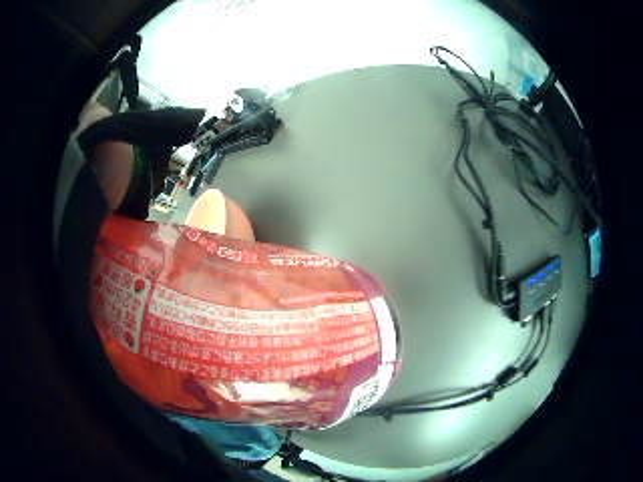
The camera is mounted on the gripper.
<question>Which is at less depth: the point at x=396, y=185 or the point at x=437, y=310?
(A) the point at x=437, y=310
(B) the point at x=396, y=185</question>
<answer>(A)</answer>
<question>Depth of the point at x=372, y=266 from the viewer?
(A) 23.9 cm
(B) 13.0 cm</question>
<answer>(B)</answer>
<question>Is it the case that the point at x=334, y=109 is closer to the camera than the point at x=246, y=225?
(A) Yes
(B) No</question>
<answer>(B)</answer>
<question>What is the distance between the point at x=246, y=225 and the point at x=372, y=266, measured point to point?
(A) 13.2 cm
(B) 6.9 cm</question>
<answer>(A)</answer>
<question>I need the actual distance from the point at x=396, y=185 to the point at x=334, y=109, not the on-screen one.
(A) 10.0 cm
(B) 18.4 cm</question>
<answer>(B)</answer>
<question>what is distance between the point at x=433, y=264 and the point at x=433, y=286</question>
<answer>1.8 cm.</answer>
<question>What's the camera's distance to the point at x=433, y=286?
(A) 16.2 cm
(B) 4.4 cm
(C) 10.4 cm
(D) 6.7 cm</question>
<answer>(C)</answer>
